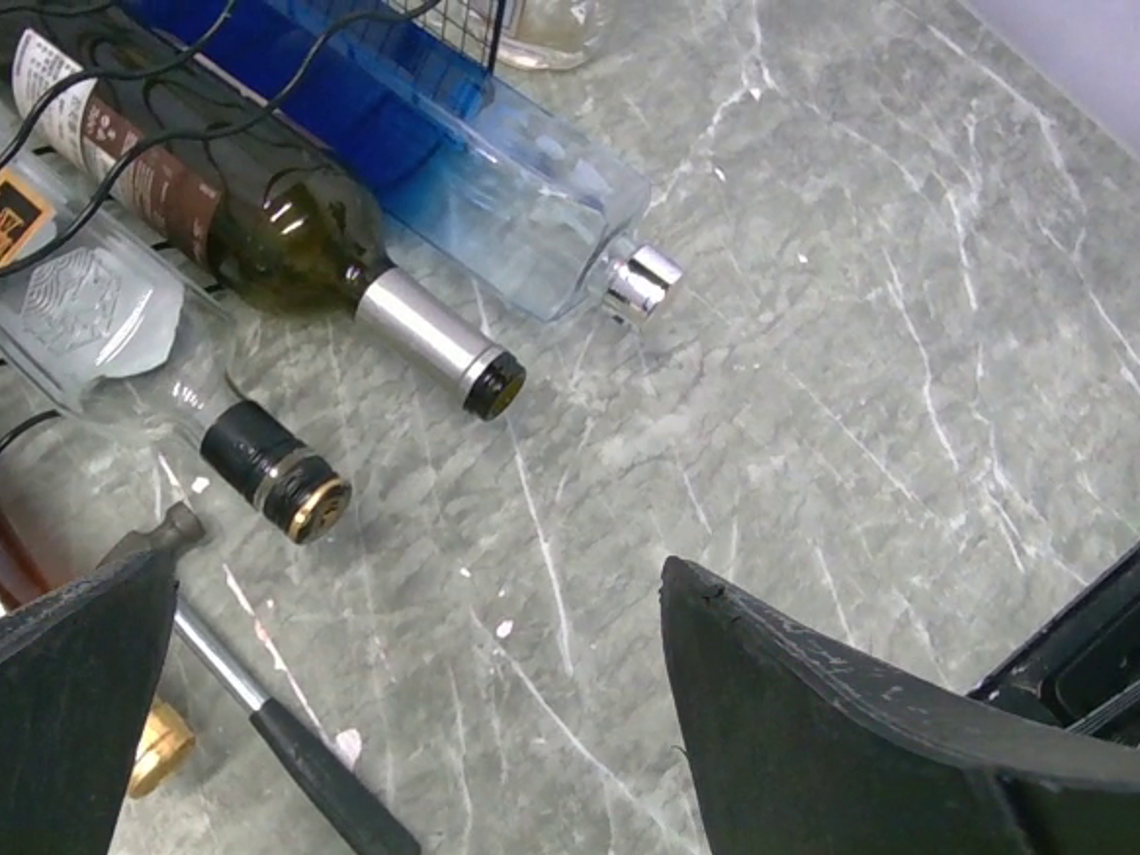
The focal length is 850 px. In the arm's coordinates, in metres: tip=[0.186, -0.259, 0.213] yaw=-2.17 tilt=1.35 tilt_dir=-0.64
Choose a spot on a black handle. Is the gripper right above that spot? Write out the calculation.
Black handle: at (362, 820)
Going straight down, the gripper lands at: (352, 748)
Error right in the image ≈ 0.005 m
Error up in the image ≈ -0.027 m
Image right, in the arm's axes = (cos(yaw), sin(yaw)) = (cos(-2.17), sin(-2.17)) = (-0.564, -0.826)
Image up, in the arm's axes = (-sin(yaw), cos(yaw)) = (0.826, -0.564)
Move = error right · image right + error up · image up = 0.005 · (-0.564, -0.826) + (-0.027) · (0.826, -0.564) = (-0.025, 0.011) m
New position = tip + move = (0.186, -0.259) + (-0.025, 0.011) = (0.161, -0.248) m
Length of the move = √((-0.025)² + 0.011²) = 0.027 m
Lined up (within 0.02 m)? 0.027 ≥ 0.02, so no
